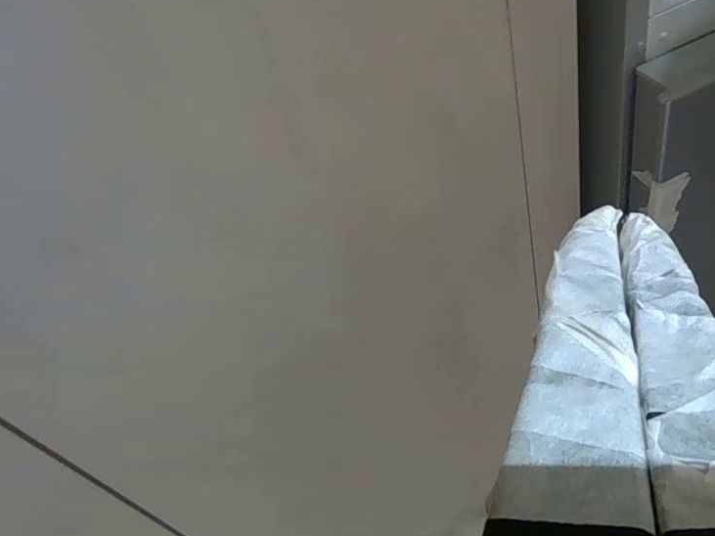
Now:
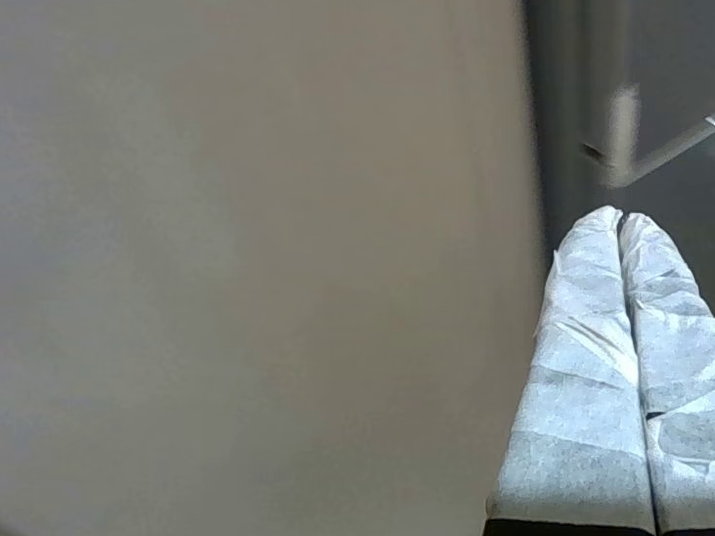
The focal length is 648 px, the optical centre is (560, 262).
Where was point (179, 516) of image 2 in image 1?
[191, 423]
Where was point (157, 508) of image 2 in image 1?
[169, 411]
